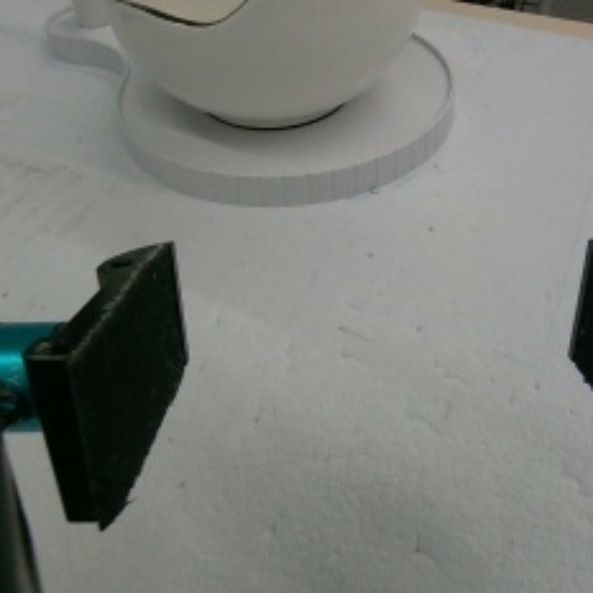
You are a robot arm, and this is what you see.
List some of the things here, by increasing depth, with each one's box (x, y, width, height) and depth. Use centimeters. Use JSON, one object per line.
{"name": "white ceramic bowl", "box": [110, 0, 309, 128], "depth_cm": 20.0}
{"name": "white round base", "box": [46, 10, 406, 194], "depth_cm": 24.9}

